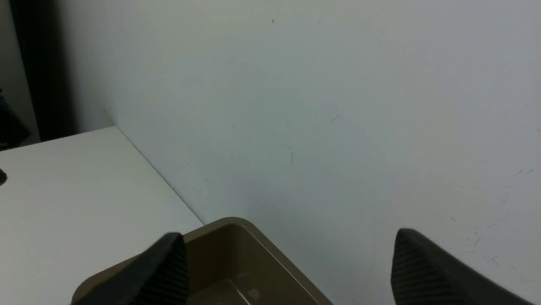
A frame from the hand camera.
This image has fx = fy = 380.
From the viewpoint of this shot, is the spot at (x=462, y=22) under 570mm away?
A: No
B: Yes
B
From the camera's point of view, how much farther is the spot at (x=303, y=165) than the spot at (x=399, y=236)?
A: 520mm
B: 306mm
B
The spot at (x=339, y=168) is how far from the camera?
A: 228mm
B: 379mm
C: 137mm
B
